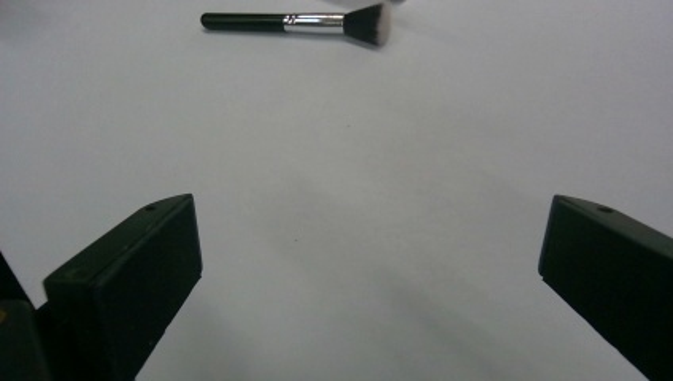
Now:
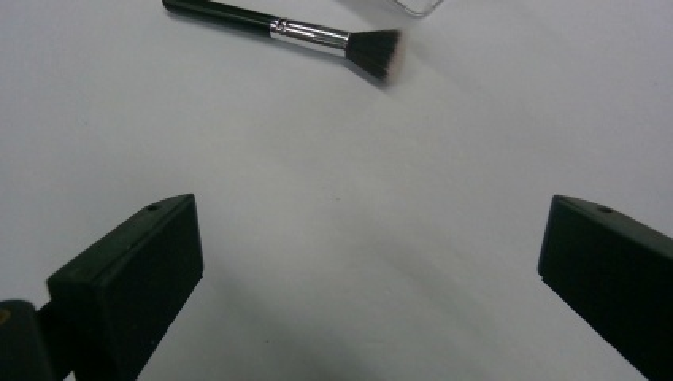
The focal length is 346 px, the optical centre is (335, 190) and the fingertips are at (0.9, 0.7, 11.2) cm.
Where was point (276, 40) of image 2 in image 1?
[289, 32]
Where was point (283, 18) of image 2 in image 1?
[292, 13]
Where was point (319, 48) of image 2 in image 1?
[323, 30]
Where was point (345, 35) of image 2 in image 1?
[341, 15]
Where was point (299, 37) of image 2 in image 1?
[306, 24]
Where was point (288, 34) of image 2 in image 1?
[297, 23]
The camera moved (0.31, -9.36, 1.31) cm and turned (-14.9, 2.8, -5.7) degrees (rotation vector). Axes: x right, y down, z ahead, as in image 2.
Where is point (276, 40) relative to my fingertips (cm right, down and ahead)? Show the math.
Same point in image 1: (289, 32)
Lens distortion: small
Without the rotation = (289, 32) rotated by (14.9, -2.8, 5.7) degrees = (286, -102)
Parallax in y = -102 - 40 = -142 px
Pixels from centre = -102 - 190 = -292 px
Depth = (focal length * move down - pixels from centre * move ahead) / parallax = (346 * (-9.36) - (-292) * 1.31) / (-142) = (-3238.56 - (-382.52)) / (-142) = -2856.04 / (-142) = 20.1 cm
Right of the camera = (x - centre x) * depth / focal length = (276 - 335) * 20.1 / 346 = -3.4 cm
Down from the camera = (y - centre y) * depth / focal length = (40 - 190) * 20.1 / 346 = -8.7 cm
Offset = (right, down, depth) - fingertips = (-3.4, -8.7, 20.1) - (0.9, 0.7, 11.2) = (-4.3, -9.4, 8.9) cm
Between the fingers? no
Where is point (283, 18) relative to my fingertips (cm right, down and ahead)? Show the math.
Same point in image 1: (292, 13)
Lens distortion: small
Without the rotation = (292, 13) rotated by (14.9, -2.8, 5.7) degrees = (291, -129)
Parallax in y = -129 - 18 = -147 px
Pixels from centre = -129 - 190 = -319 px
Depth = (focal length * move down - pixels from centre * move ahead) / parallax = (346 * (-9.36) - (-319) * 1.31) / (-147) = (-3238.56 - (-417.89)) / (-147) = -2820.67 / (-147) = 19.2 cm
Right of the camera = (x - centre x) * depth / focal length = (283 - 335) * 19.2 / 346 = -2.9 cm
Down from the camera = (y - centre y) * depth / focal length = (18 - 190) * 19.2 / 346 = -9.5 cm
Offset = (right, down, depth) - fingertips = (-2.9, -9.5, 19.2) - (0.9, 0.7, 11.2) = (-3.8, -10.2, 8.0) cm
Between the fingers? no
